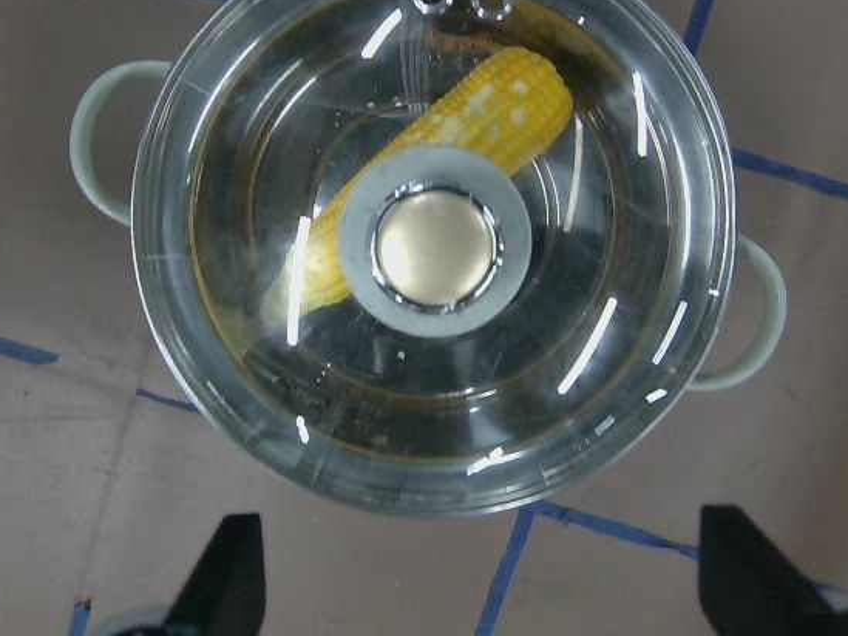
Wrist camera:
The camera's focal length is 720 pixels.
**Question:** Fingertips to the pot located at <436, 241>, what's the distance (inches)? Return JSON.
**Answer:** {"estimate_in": 3.8}

